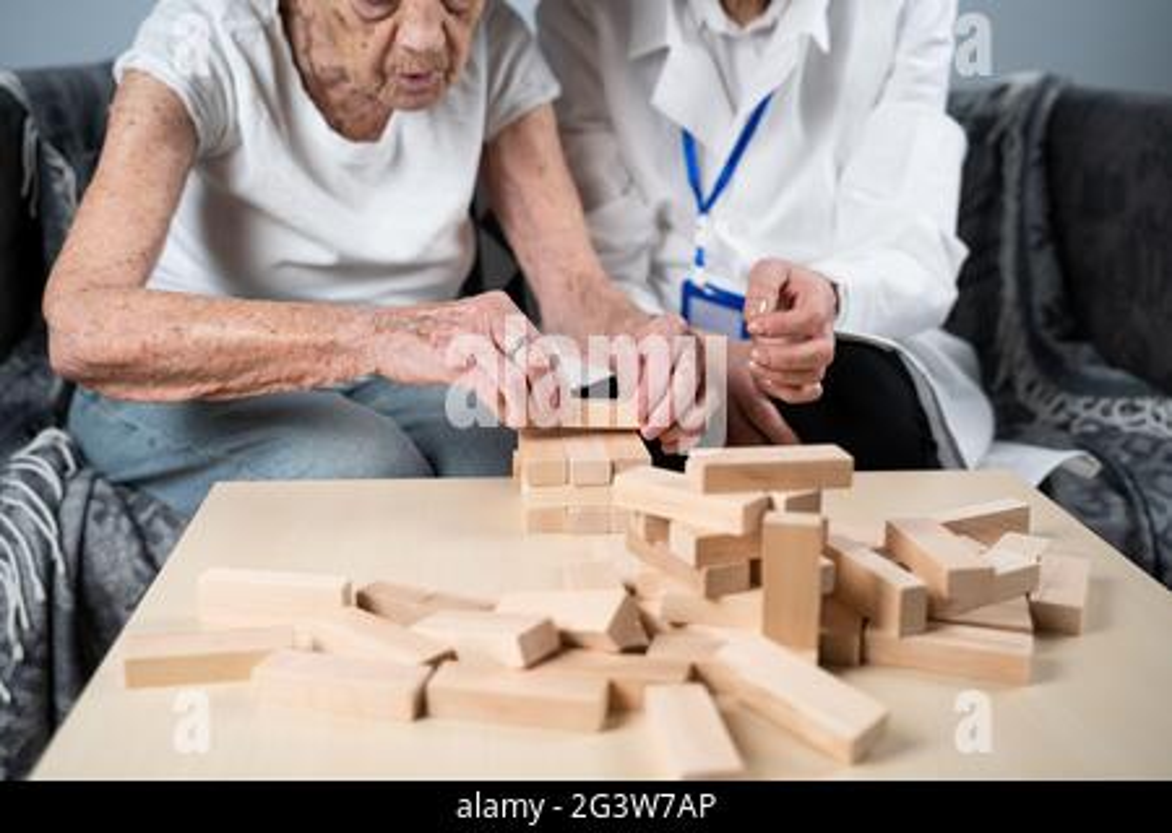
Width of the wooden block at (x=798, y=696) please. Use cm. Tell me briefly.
2.3cm wide.

